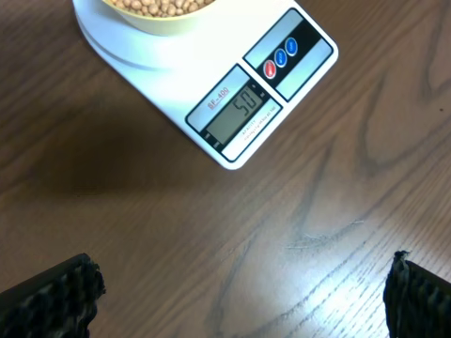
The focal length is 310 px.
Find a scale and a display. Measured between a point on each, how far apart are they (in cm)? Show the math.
Scale: pixel (225, 75), depth ≈ 26.0 cm
Display: pixel (244, 104), depth ≈ 26.2 cm
Difference in the image plane ≈ 2.9 cm
Depth difference = 26.2 - 26.0 = 0.2 cm
Straight-line distance = sqrt(difference in the image plane^2 + depth difference^2) = sqrt(2.9^2 + 0.2^2) = 2.9 cm
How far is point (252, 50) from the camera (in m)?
0.264
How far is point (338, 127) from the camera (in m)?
0.287
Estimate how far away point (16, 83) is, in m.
0.266
